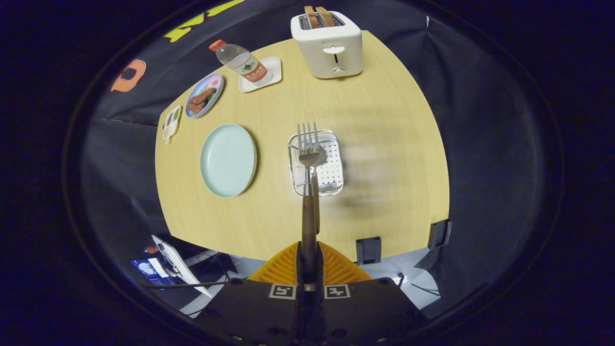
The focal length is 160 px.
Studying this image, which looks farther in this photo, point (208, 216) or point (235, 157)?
point (208, 216)

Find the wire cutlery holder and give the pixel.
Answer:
[317,163]

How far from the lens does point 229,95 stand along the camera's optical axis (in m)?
0.372

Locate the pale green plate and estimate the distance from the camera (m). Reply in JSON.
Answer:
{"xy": [227, 160], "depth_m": 0.364}

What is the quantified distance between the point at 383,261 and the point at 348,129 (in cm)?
123.5

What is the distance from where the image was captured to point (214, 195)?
0.387m

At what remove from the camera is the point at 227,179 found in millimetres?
366

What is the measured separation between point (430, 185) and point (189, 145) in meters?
0.730

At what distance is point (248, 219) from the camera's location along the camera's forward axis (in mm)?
359

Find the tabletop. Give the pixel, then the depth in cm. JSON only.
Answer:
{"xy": [384, 144], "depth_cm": 29.2}

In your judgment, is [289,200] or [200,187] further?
[200,187]

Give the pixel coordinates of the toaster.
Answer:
[328,44]

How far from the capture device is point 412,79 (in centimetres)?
25.7

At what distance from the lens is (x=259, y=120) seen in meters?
0.348

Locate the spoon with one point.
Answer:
(316,191)

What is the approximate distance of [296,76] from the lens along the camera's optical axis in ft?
1.067

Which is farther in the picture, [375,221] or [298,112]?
[298,112]

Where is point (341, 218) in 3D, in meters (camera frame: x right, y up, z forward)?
(0.062, -0.105, 0.311)

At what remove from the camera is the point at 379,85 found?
0.928ft

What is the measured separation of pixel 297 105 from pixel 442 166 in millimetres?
382

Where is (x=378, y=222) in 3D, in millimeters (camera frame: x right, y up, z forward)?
(143, -115, 295)

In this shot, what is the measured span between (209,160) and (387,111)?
0.489m
